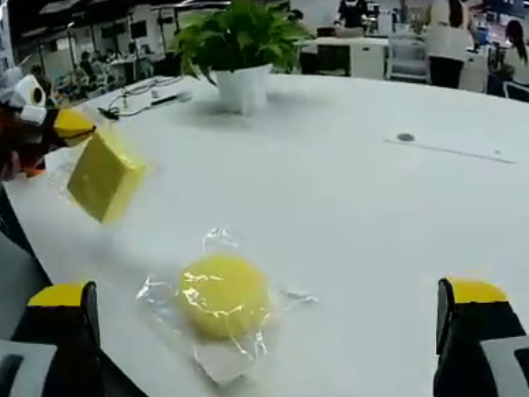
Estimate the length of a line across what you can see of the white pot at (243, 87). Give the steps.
Real span ≈ 12.7 cm
Edge pixels: (220, 95), (265, 89)
Span in the image = √((265 − 220)² + (95 − 89)²) = 45 px
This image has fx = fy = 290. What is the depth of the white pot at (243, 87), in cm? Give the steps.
Depth = focal length × real span ÷ span in the image = 290 × 12.7 ÷ 45 = 81.8 cm
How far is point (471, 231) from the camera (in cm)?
29.2
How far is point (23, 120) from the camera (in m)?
0.246
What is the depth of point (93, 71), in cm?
518.5
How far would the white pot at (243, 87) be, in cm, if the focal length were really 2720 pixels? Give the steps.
Depth = focal length × real span ÷ span in the image = 2720 × 12.7 ÷ 45 = 767.6 cm
